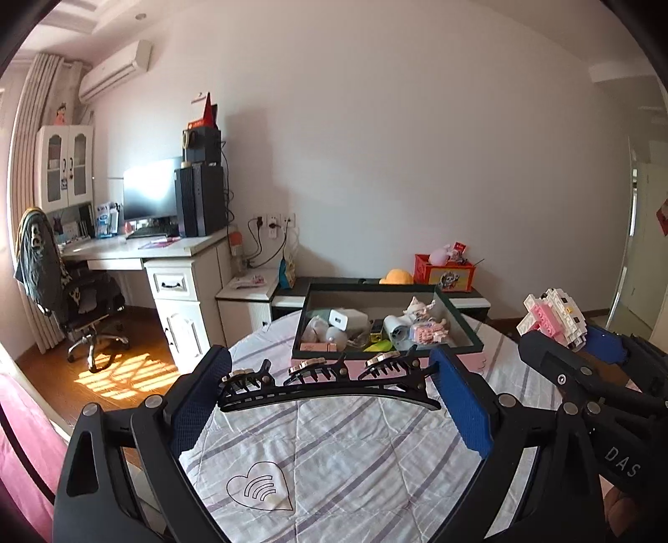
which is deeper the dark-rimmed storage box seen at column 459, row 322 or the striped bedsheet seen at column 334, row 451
The dark-rimmed storage box

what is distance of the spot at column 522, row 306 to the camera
1612 mm

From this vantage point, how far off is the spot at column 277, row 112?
1269 mm

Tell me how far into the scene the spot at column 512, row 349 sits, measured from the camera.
373 mm

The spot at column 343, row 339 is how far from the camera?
388 mm

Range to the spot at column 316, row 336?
382 mm

